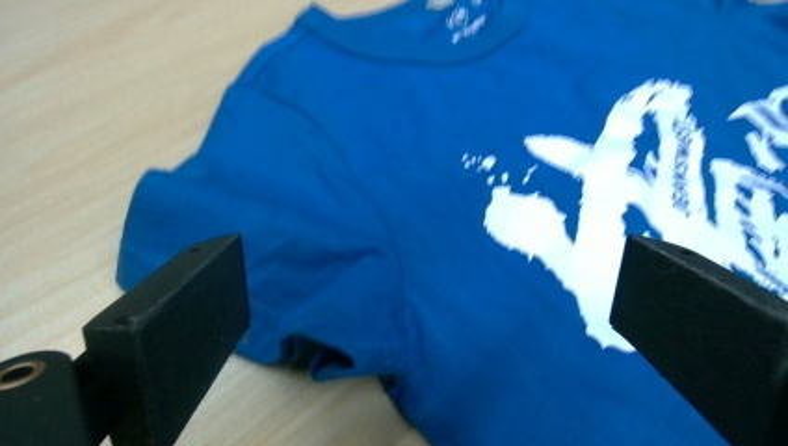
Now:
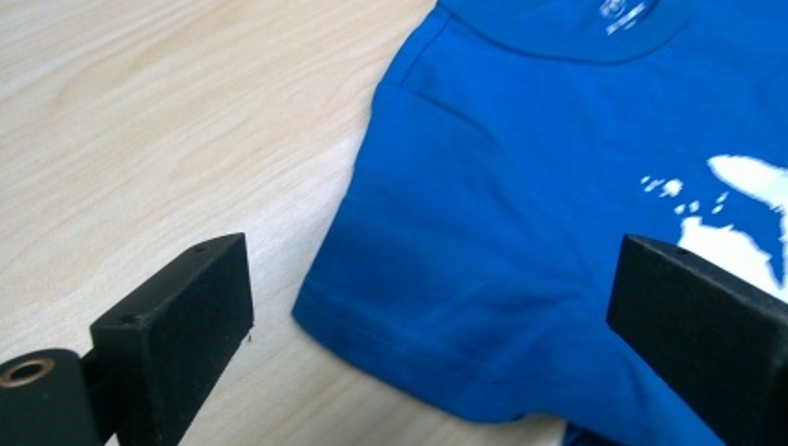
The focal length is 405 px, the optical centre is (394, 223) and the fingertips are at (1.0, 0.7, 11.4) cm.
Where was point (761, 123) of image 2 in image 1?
[577, 108]
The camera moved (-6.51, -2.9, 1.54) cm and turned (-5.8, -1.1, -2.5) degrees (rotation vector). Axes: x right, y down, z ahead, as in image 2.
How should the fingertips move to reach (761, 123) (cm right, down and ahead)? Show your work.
In image 1: (577, 108)
Lens distortion: small
Without the rotation = (577, 108) rotated by (5.8, 1.1, 2.5) degrees = (599, 70)
Parallax in x = 599 - 761 = -162 px
Pixels from centre = 599 - 394 = 205 px
Depth = (focal length × move right - pixels from centre × move ahead) / parallax = (405 × (-6.51) - 205 × 1.54) / (-162) = (-2636.55 - 315.7) / (-162) = -2952.25 / (-162) = 18.2 cm
Right of the camera ≈ 16.7 cm
Down from the camera ≈ -4.6 cm
From the fingertips = (right, down, depth) - fingertips = (16.7, -4.6, 18.2) - (1.0, 0.7, 11.4) = (15.7, -5.3, 6.8) cm
Is that point where the fingertips would close? no
